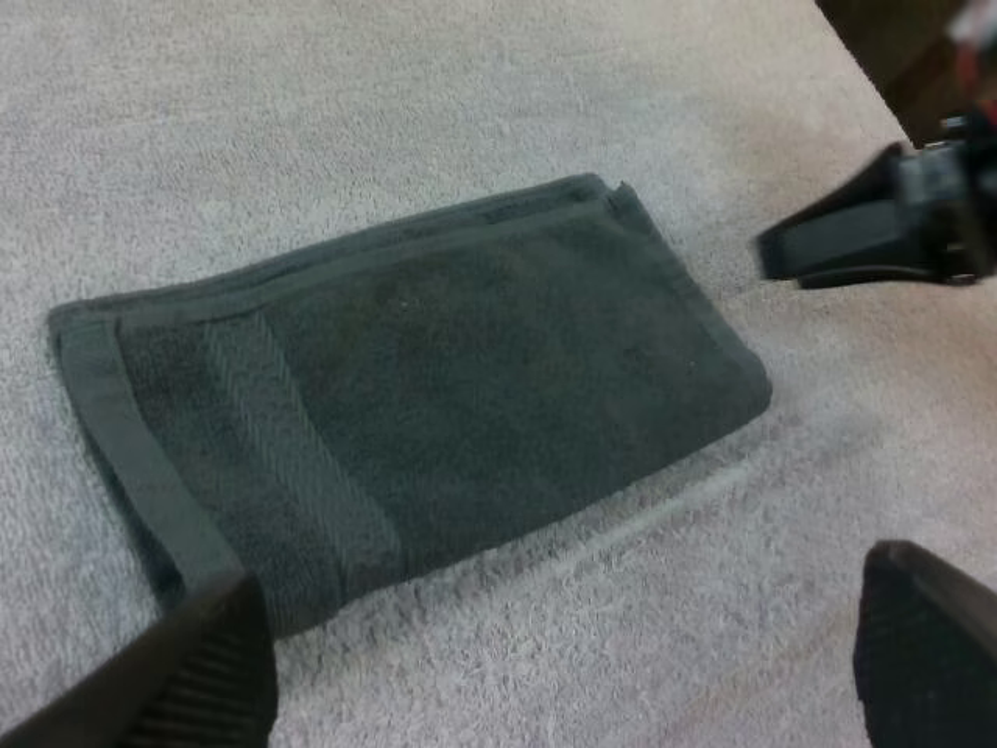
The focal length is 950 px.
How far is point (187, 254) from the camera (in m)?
0.391
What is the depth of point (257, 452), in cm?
34.7
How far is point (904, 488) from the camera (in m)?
0.501
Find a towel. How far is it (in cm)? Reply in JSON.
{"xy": [422, 391], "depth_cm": 38.5}
